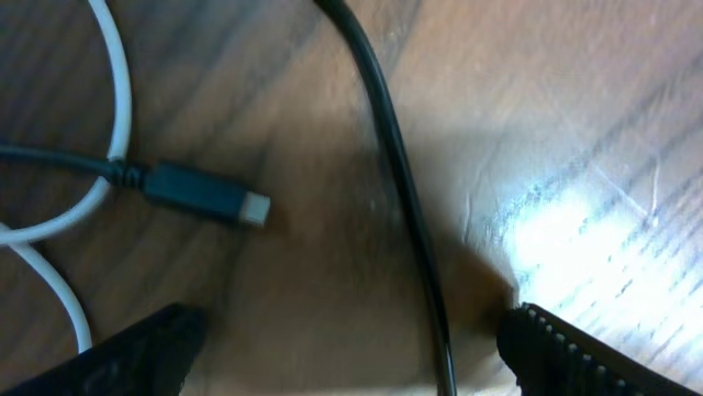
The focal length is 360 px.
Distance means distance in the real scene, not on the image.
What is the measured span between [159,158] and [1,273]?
53mm

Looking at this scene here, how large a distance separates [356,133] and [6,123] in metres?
0.08

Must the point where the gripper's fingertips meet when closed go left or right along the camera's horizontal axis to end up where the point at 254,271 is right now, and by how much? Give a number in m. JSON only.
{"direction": "left", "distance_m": 0.025}

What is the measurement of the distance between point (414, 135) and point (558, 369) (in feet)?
0.20

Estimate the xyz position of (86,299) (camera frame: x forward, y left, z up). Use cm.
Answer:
(9.4, 7.1, -2.7)

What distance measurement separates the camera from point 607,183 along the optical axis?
0.298 ft

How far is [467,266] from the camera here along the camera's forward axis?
9.5 cm

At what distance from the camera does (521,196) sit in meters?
0.09

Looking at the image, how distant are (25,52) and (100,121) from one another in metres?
0.02

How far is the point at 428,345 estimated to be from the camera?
0.325 ft

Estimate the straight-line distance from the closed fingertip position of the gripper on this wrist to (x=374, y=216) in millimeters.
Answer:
30

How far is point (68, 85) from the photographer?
83 mm

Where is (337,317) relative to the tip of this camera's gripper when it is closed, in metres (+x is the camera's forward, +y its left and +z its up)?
(0.001, 0.003, 0.002)

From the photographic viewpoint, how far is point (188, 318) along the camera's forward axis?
9.3 centimetres

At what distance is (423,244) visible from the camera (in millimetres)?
92

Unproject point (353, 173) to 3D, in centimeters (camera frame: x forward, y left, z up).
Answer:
(8.9, 0.0, 0.6)

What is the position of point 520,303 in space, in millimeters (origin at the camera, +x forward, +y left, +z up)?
(97, -45, -29)

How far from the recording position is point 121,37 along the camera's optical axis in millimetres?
81

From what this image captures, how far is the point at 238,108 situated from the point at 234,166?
1.4 cm

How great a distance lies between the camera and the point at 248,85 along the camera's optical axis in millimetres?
84

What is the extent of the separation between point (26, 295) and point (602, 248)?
153 millimetres

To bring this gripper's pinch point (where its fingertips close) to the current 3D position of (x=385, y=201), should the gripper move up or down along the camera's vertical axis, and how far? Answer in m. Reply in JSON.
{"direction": "up", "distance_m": 0.033}
